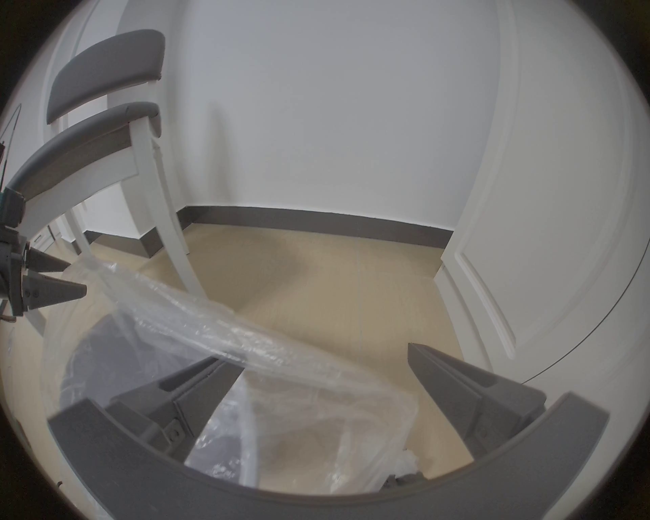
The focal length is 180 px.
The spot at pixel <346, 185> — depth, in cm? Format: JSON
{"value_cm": 58.5}
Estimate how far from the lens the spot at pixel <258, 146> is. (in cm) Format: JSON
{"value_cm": 52.2}
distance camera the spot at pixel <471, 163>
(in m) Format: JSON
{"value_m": 0.455}
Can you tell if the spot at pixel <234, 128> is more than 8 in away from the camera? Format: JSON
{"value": true}
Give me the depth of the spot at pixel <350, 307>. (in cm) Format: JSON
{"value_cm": 43.7}
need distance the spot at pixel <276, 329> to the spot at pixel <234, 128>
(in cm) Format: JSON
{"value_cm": 66.1}
